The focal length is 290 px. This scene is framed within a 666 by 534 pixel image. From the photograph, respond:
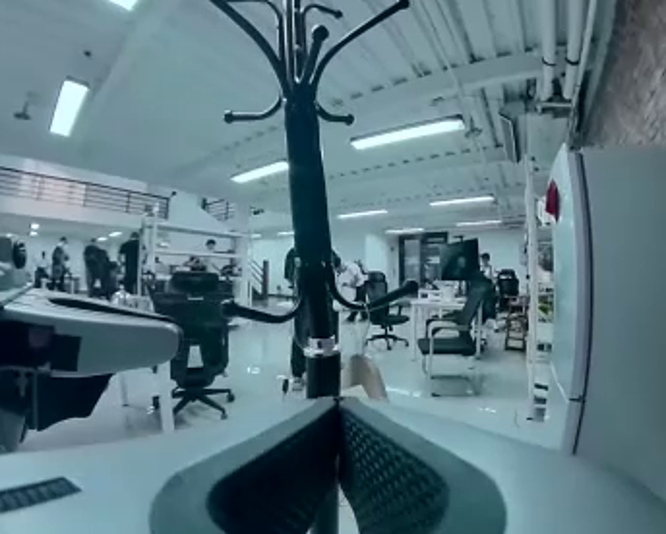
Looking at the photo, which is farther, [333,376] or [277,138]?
[277,138]

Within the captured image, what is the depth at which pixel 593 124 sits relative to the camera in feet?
6.321

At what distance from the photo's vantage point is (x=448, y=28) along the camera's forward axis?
1.695 meters

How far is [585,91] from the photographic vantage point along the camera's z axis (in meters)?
1.892

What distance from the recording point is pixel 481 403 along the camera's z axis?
2.167 meters

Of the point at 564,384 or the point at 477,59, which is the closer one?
the point at 564,384

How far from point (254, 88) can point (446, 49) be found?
1.798 m

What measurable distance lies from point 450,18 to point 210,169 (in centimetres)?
344.9

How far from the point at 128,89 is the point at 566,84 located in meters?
3.953

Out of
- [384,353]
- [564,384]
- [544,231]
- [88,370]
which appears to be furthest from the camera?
[384,353]

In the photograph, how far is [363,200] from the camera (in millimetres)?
4175

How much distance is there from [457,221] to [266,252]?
9.074ft

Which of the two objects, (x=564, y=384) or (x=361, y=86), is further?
(x=361, y=86)

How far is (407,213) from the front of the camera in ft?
13.524

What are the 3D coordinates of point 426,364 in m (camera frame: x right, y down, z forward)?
(0.984, 1.045, 2.948)

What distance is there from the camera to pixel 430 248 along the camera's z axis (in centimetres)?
403.2

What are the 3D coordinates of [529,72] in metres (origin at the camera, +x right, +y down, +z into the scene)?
(1.640, -1.608, 1.844)

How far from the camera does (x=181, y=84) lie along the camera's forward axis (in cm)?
232.6

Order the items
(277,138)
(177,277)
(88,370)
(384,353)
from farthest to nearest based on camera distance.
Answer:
(384,353), (277,138), (177,277), (88,370)

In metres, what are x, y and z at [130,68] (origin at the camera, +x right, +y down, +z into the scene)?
(-1.831, -1.734, 1.983)

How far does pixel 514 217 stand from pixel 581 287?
3.617 metres

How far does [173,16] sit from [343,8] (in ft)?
4.033

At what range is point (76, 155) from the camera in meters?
3.459
